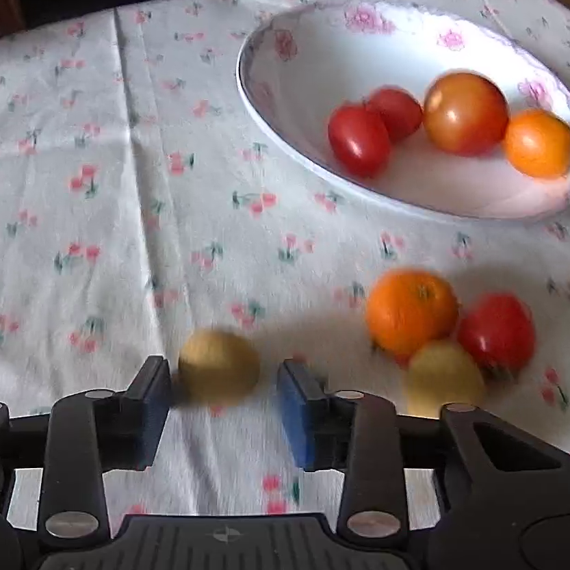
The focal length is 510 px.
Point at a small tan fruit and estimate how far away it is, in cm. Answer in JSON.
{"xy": [219, 365], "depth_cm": 15.1}
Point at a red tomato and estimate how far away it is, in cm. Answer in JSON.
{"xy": [498, 331], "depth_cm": 15.2}
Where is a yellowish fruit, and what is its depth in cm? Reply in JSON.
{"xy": [443, 379], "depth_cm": 14.4}
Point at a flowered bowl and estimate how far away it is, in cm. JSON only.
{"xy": [365, 23], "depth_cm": 28.0}
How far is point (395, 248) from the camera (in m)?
0.20
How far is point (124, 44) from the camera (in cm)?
30.4
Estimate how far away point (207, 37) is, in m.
0.31
